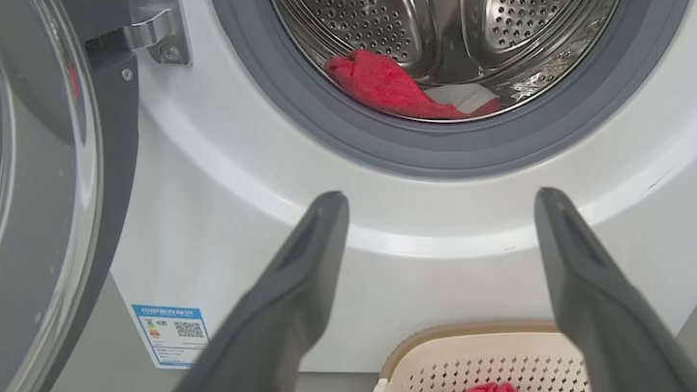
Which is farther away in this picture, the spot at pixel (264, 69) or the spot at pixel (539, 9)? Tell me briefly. It would be the spot at pixel (539, 9).
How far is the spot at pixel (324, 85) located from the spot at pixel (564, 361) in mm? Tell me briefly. That's roughly 391 millimeters.
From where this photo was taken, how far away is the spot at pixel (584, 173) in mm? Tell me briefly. I'd say 395 millimeters.
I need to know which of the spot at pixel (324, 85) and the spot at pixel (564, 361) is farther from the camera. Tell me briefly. That would be the spot at pixel (564, 361).
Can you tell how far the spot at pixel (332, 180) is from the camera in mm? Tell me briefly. The depth is 435 millimeters.
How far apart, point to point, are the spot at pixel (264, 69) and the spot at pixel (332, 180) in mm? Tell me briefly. Around 115 millimeters, point to point.
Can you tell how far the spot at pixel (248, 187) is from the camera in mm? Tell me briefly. Estimated at 439 millimeters.
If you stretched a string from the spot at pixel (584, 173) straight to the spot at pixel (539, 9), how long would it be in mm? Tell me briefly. Roughly 353 millimeters in a straight line.
